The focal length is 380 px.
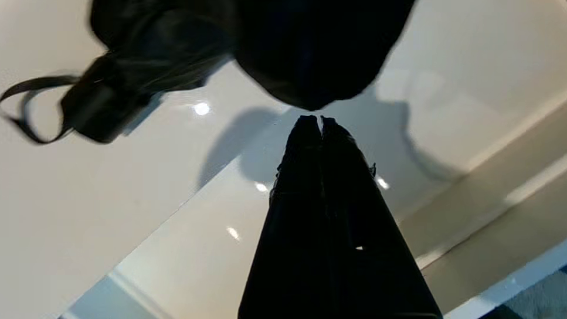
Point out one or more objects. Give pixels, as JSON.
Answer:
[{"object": "umbrella", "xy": [287, 13]}]

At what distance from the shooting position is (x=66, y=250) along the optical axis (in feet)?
0.961

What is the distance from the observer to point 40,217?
28.5 centimetres

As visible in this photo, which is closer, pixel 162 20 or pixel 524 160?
pixel 162 20

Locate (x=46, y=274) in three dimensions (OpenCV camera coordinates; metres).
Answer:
(-0.190, 0.092, 0.302)

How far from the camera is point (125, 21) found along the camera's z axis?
17.0 centimetres

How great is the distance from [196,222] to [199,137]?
165mm

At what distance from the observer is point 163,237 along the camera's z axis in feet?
1.329

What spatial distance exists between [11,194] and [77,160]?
0.064 meters

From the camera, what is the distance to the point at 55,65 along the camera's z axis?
0.246m

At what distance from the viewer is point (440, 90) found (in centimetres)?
33.4

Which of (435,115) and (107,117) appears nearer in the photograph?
(107,117)

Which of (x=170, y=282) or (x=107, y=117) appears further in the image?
(x=170, y=282)

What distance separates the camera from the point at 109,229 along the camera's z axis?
28.4cm

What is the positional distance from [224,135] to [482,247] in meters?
0.228

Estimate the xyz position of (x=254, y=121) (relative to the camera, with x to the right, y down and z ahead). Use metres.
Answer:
(-0.020, -0.026, 0.250)

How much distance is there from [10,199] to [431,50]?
35.7cm

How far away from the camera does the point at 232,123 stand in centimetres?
25.1
